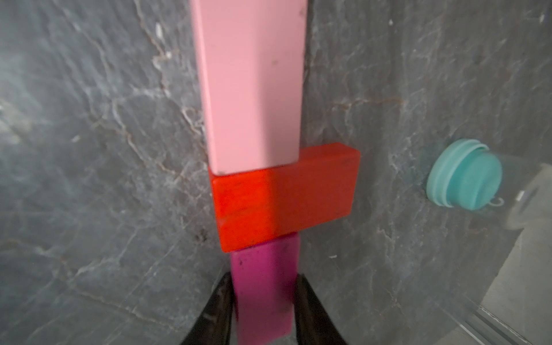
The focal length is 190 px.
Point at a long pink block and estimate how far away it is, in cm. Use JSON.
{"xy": [250, 34], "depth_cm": 5.0}
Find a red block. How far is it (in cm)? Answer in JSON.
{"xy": [271, 203], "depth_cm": 6.8}
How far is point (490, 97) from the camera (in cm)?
12.2
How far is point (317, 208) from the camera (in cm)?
7.7
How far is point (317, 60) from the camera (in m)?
0.07
